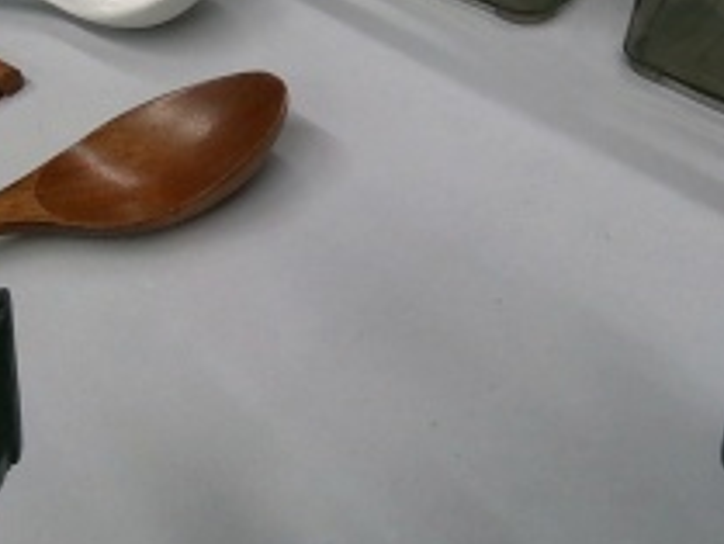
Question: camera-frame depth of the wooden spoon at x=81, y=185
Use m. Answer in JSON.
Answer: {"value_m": 0.175}

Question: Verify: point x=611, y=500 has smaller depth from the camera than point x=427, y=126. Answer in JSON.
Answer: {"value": true}

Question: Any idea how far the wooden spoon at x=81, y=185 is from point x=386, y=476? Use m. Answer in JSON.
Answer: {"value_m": 0.098}

